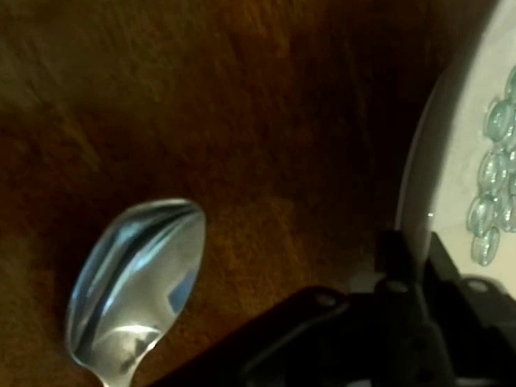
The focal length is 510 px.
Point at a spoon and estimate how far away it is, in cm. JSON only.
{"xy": [143, 262], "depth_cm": 14.0}
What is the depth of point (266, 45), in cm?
17.0
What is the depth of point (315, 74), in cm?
19.1
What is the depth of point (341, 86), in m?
0.203
